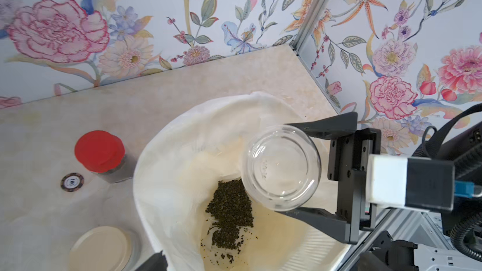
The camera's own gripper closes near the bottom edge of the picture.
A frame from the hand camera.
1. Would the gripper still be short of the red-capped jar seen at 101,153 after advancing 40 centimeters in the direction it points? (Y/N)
N
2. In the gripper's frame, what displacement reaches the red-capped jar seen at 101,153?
29.2 centimeters left / 7.1 centimeters down / 25.5 centimeters forward
